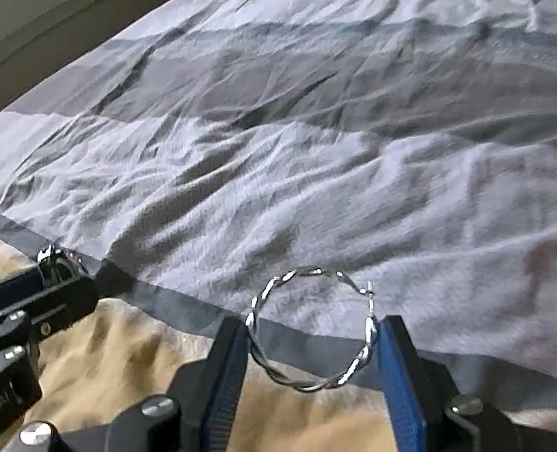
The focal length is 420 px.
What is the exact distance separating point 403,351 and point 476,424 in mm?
32

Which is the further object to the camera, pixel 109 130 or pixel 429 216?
pixel 109 130

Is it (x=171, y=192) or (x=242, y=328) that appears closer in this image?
(x=242, y=328)

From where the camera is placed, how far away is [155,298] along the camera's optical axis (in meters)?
0.263

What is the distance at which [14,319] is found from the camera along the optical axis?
0.428 ft

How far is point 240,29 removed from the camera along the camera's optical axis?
588 mm

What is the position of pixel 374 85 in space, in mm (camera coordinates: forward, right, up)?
(376, 90, 134)

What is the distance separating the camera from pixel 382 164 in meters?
0.292

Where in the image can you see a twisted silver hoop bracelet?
(309, 339)

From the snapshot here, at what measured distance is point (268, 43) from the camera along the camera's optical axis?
52.1cm

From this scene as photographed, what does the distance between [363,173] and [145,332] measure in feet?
0.593

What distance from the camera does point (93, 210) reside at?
1.110 ft

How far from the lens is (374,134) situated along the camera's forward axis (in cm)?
32.2

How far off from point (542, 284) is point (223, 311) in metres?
0.182

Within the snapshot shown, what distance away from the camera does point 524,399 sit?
0.505 feet

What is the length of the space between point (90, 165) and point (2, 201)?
12.2 cm

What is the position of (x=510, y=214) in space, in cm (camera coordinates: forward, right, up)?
(23.0, 14.2, 0.6)
